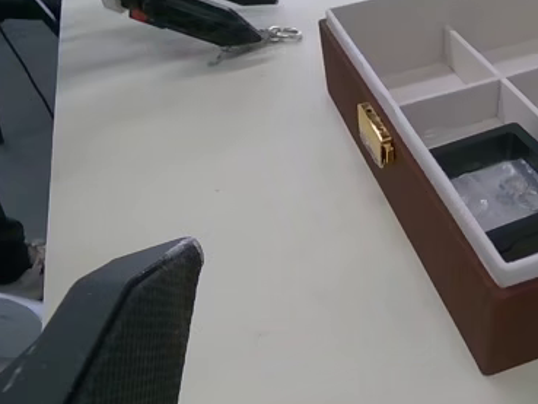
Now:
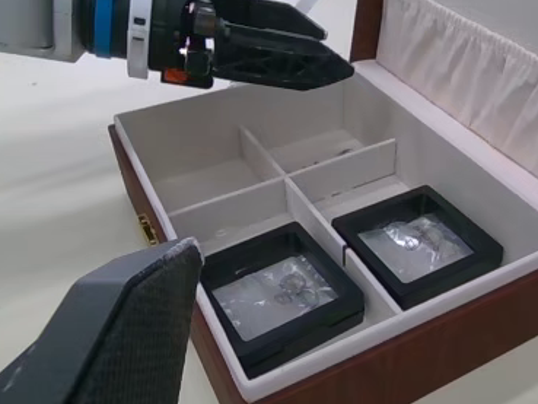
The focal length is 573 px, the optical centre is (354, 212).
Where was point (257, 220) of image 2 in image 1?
[468, 122]
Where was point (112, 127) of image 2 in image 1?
[323, 22]
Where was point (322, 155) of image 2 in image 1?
[532, 61]
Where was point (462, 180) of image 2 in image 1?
out of view
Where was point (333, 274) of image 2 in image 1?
out of view
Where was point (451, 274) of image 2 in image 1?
out of view
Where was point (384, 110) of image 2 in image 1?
out of view
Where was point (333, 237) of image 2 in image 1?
out of view
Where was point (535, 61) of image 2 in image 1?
out of view
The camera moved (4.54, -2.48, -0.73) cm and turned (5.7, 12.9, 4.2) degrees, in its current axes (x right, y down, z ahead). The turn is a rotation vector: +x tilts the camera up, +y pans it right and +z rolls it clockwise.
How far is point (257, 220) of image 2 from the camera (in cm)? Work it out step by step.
Match in image 1: (468, 122)
Lens distortion: small
Corrected for the turn = (468, 122) rotated by (-5.7, -12.9, -4.2) degrees = (332, 178)
Shift in x = 332 - 257 = 75 px
Pixels from centre = 332 - 354 = -22 px
Depth = (focal length * move right - pixels from centre * move ahead) / shift = (573 * 4.54 - (-22) * (-0.73)) / 75 = (2601.42 - 16.06) / 75 = 2585.36 / 75 = 34.5 cm
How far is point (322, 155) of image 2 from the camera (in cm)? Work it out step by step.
Match in image 1: (532, 61)
Lens distortion: small
Corrected for the turn = (532, 61) rotated by (-5.7, -12.9, -4.2) degrees = (387, 118)
Shift in x = 387 - 322 = 65 px
Pixels from centre = 387 - 354 = 33 px
Depth = (focal length * move right - pixels from centre * move ahead) / shift = (573 * 4.54 - 33 * (-0.73)) / 65 = (2601.42 - (-24.09)) / 65 = 2625.51 / 65 = 40.4 cm
